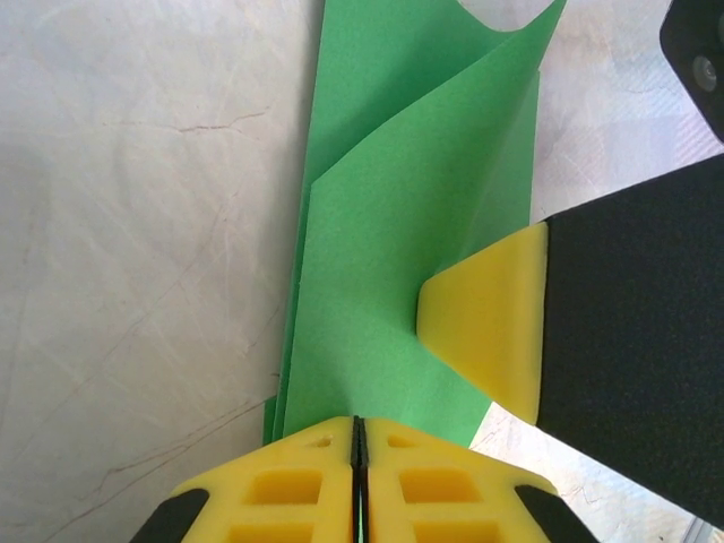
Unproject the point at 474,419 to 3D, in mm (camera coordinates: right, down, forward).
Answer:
(36, 44, 134)

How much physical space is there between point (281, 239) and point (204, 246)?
16 mm

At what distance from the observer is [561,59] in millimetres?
165

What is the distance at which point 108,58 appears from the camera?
6.5cm

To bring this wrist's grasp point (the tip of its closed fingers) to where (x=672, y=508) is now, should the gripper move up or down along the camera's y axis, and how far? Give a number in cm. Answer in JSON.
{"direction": "down", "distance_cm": 16.8}

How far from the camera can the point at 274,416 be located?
0.300ft

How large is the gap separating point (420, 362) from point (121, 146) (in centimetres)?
8.1

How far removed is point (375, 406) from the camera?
0.341 feet

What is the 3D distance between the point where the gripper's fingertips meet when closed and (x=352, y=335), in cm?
2.2

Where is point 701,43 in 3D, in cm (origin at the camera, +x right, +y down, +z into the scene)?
(9.1, -6.0, 11.6)

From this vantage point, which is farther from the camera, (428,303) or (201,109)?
(428,303)

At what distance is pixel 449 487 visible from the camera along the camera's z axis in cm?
7.2

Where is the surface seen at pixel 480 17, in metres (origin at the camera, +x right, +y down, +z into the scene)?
(0.036, -0.074, 0.128)

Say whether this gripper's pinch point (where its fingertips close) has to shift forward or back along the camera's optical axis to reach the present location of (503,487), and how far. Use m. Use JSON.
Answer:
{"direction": "back", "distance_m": 0.030}

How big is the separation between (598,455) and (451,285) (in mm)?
41

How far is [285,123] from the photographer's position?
0.286 feet

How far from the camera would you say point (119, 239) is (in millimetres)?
69

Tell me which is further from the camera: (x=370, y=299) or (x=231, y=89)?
(x=370, y=299)

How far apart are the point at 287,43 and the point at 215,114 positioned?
2.2 cm

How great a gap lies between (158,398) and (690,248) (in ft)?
0.283

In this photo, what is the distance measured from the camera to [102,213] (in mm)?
67

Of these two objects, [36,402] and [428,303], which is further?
[428,303]

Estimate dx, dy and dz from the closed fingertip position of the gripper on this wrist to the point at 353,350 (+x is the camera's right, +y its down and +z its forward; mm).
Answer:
(-1, -18, 5)

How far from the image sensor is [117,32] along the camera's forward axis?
0.066 m
